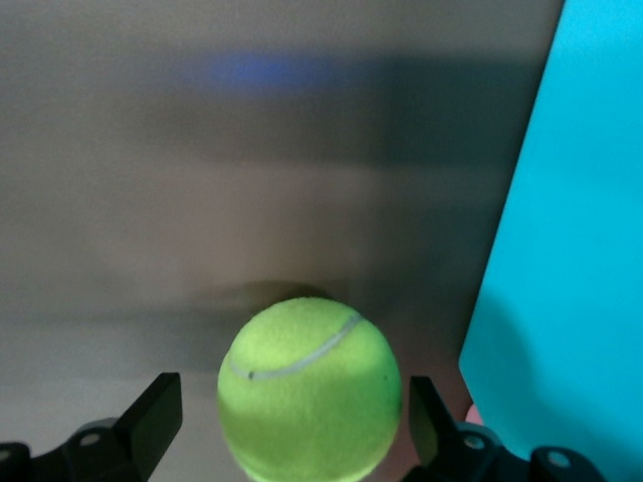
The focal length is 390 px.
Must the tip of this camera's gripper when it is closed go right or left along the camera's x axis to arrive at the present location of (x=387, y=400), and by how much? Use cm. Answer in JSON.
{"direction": "right", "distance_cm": 3.2}

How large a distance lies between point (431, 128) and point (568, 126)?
0.133 feet

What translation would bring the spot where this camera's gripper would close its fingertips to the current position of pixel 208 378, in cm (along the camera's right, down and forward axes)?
(-4.2, 0.2, 1.3)

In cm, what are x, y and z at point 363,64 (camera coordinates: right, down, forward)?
(1.2, -5.5, 11.9)

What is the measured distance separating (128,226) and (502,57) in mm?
137

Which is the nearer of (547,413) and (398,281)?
(547,413)

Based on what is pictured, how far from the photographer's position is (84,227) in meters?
0.132

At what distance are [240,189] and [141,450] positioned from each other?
87mm

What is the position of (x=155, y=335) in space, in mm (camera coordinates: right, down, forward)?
(-70, 39, 160)

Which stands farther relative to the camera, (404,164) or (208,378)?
(208,378)

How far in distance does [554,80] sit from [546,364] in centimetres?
8.9

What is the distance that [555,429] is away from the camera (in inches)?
4.67

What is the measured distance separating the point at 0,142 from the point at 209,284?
79mm

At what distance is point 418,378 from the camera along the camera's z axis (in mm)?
141

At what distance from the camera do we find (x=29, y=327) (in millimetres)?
149

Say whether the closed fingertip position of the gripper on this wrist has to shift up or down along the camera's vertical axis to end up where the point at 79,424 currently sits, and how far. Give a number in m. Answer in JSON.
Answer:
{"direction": "down", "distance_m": 0.025}

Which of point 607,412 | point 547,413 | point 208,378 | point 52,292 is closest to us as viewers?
point 607,412

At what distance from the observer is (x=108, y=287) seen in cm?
14.5

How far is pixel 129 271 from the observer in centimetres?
14.3

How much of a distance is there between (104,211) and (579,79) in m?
0.152

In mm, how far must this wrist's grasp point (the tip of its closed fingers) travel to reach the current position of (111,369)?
81

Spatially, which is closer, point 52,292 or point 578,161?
point 578,161

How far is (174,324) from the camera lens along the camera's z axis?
0.159 m

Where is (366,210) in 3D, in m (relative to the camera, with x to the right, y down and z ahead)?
(0.016, -0.012, 0.145)

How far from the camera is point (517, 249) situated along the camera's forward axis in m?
0.139

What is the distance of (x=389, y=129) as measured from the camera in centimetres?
13.1

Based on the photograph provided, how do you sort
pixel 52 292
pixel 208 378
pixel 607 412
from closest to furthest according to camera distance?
1. pixel 607 412
2. pixel 52 292
3. pixel 208 378
